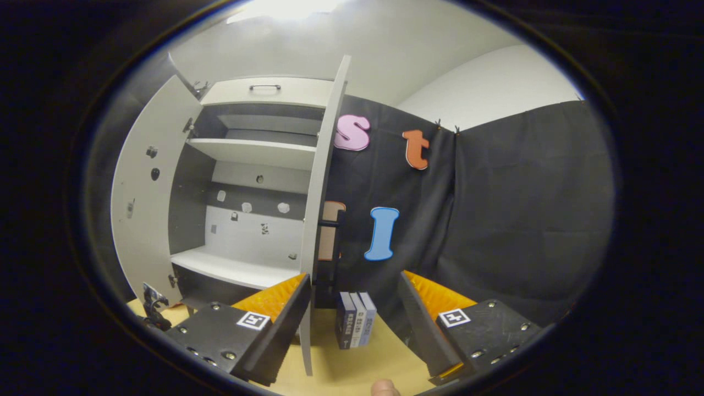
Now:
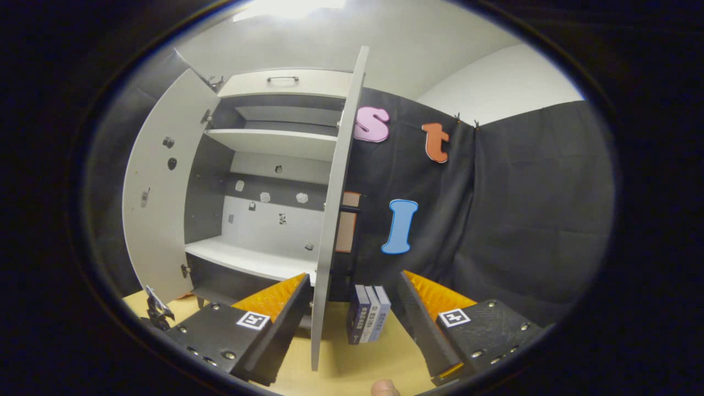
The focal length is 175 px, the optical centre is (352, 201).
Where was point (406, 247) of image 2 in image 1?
[388, 254]
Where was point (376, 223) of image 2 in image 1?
[357, 231]
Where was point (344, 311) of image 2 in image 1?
[331, 318]
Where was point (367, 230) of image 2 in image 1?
[348, 237]
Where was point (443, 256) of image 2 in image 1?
[426, 261]
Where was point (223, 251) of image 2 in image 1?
[207, 261]
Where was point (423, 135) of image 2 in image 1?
[404, 142]
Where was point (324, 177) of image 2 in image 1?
[305, 186]
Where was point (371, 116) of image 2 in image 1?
[352, 124]
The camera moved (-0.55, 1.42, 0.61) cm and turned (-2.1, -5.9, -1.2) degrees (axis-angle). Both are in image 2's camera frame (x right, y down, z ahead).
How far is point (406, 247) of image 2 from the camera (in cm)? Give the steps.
Match in image 1: (388, 254)
Lens distortion: too large to triangulate
Depth by eye: about 86.9 cm
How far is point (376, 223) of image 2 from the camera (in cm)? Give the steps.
Match in image 1: (357, 231)
Lens distortion: small
Without the rotation = (357, 231) rotated by (2.1, 5.9, 1.2) degrees = (375, 225)
Parallax in y = 225 - 223 = 2 px, too small to triangulate
Depth by eye: about 84.5 cm
